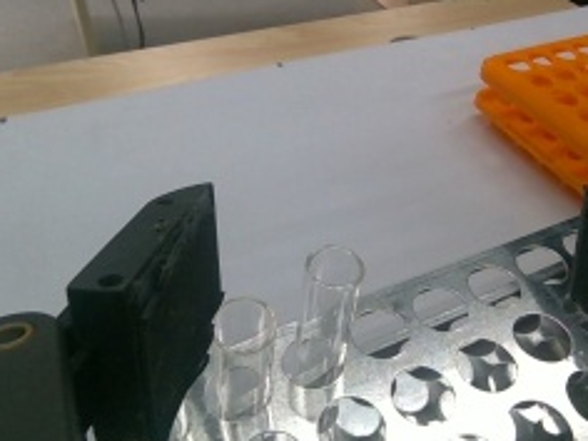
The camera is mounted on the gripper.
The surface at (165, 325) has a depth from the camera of 3.2in.
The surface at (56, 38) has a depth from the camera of 75.5in.
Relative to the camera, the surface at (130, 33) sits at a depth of 63.8in.
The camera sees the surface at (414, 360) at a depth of 6.4in.
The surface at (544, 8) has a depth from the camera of 23.1in.
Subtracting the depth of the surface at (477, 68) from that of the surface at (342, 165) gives -3.8in.
